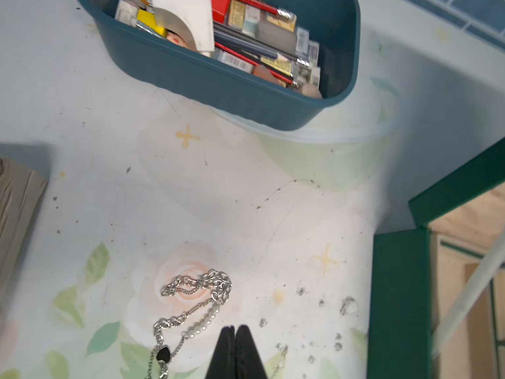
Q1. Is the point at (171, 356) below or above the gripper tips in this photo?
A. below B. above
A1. A. below

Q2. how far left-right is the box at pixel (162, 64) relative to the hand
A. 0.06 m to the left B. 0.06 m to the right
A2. A. 0.06 m to the left

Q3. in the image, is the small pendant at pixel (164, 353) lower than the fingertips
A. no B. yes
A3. B. yes

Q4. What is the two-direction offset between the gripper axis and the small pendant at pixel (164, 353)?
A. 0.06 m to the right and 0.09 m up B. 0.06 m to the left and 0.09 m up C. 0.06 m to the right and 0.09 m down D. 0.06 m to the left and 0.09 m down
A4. D. 0.06 m to the left and 0.09 m down

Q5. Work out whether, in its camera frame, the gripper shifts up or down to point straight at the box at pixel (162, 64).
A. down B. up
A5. B. up

